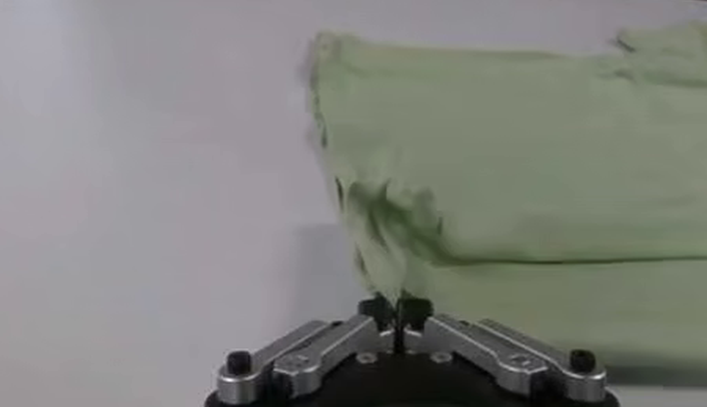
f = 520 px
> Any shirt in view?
Yes
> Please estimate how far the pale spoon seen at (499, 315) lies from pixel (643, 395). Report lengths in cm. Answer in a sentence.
I can't tell, because I don't see any pale spoon.
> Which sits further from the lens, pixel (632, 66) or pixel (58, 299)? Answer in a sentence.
Of pixel (58, 299) and pixel (632, 66), the one sitting further away is pixel (632, 66).
